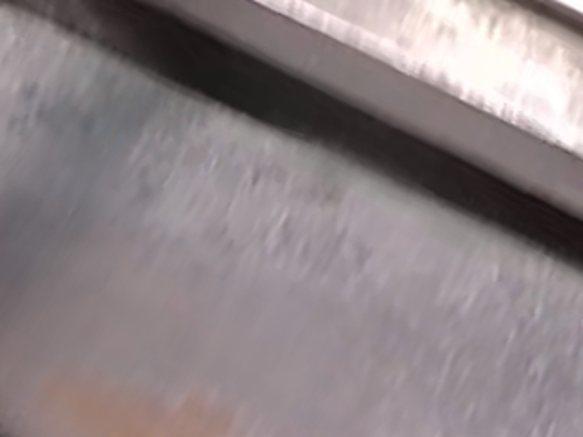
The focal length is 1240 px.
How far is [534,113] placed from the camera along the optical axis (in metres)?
0.396

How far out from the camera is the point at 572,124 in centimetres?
39.3

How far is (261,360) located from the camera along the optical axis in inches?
21.14

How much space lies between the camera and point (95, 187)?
57.0 centimetres

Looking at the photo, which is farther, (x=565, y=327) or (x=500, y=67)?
(x=565, y=327)

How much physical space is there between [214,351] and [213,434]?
35 mm

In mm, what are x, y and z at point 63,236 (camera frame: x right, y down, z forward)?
(-101, 8, 562)

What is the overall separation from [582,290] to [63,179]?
0.782 feet

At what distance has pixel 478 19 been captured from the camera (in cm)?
41.2

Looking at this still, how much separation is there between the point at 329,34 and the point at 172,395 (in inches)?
7.56

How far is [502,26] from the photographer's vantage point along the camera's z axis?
41.0 cm

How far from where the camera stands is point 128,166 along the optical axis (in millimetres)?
572

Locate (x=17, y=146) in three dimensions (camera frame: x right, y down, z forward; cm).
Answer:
(-12.5, -3.3, 58.1)

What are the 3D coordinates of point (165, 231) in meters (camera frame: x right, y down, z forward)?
(-0.056, 0.006, 0.560)

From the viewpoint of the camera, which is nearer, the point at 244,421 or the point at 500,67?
the point at 500,67

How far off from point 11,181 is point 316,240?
14.1 cm

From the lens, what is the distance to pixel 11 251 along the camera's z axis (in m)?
0.560

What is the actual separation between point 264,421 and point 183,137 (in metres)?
0.138

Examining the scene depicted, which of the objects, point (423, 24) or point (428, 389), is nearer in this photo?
point (423, 24)

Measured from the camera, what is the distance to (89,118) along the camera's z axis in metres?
0.582

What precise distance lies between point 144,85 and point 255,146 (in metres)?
0.061
